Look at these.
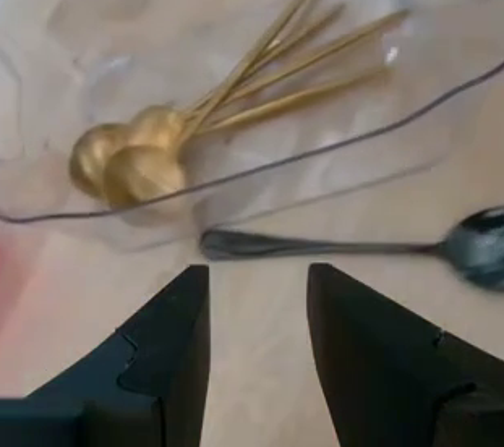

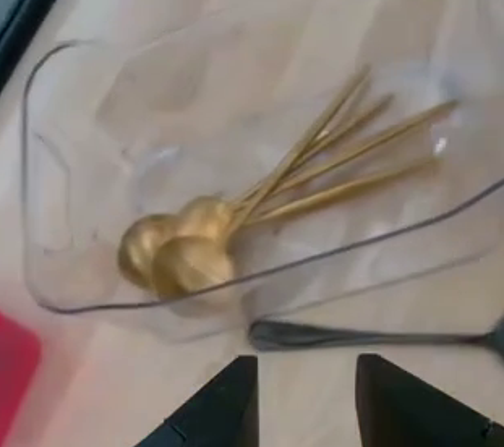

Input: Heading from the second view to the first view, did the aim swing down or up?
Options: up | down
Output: down
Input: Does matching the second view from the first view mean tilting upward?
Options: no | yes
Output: yes
